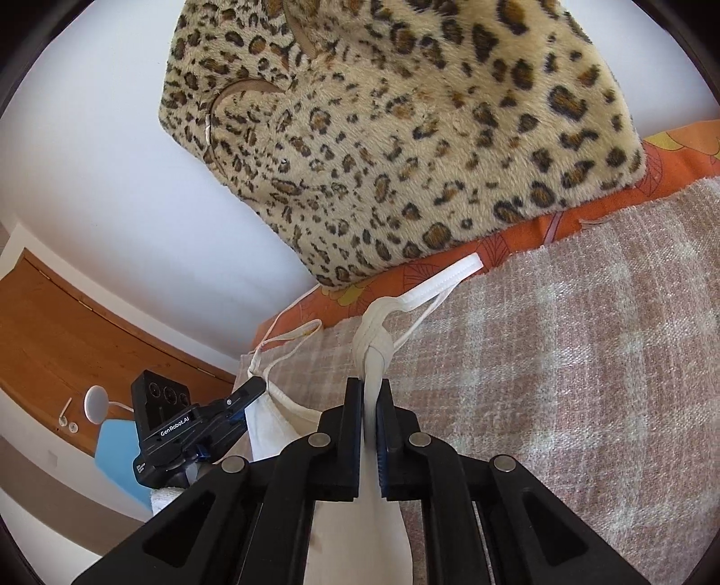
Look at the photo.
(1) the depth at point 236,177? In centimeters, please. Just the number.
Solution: 26.4
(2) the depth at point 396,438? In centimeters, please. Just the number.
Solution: 8.0
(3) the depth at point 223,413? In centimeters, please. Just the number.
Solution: 21.8
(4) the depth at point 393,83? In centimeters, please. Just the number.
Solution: 13.7
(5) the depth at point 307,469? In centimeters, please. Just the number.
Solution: 6.4
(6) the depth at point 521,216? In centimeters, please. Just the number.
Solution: 15.4
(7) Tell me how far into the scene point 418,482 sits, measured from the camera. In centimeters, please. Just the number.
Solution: 6.4
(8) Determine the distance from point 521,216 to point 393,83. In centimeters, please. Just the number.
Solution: 12.3
